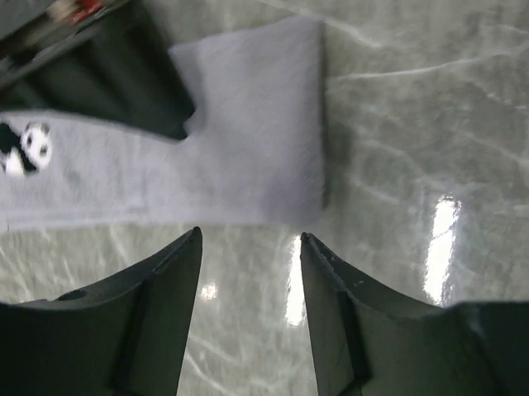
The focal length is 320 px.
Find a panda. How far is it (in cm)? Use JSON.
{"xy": [25, 152], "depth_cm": 29.8}
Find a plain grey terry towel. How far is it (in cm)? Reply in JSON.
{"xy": [246, 167], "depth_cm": 23.6}
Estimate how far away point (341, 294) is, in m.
0.080
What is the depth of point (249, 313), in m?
0.251
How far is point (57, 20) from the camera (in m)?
0.158
